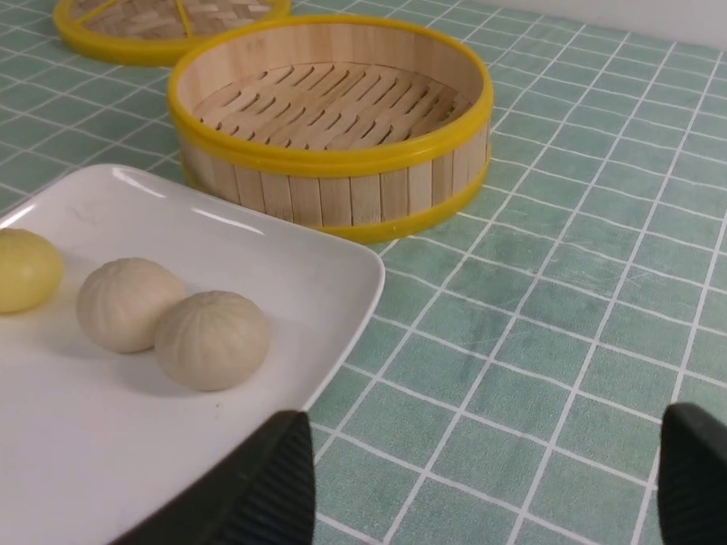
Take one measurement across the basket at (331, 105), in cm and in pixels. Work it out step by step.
Real size ≈ 20.7 cm
Edge pixels: (171, 113), (489, 140)
Apparent size = √((489 − 171)² + (140 − 113)²) = 319 px
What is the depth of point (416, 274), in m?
0.439
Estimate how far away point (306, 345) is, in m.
0.382
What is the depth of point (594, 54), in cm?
71.6
